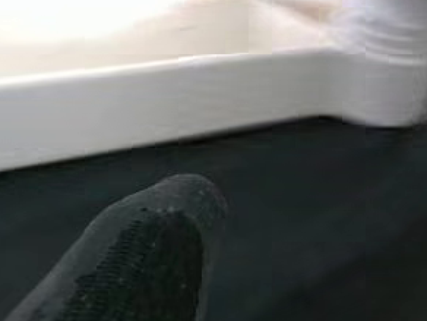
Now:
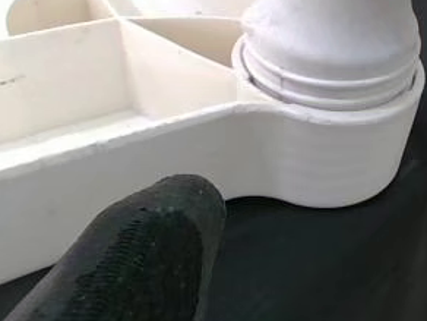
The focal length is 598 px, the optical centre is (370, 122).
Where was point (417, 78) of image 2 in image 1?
moved
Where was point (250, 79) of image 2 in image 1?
moved
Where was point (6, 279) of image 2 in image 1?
hidden
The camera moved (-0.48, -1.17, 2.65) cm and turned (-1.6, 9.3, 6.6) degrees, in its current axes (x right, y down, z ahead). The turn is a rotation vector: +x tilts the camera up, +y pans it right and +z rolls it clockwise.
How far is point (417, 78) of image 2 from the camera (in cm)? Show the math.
In image 1: it moved, so can't triangulate
Estimated depth ≈ 20.9 cm
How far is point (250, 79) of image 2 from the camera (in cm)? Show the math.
In image 1: it moved, so can't triangulate
Estimated depth ≈ 19.0 cm
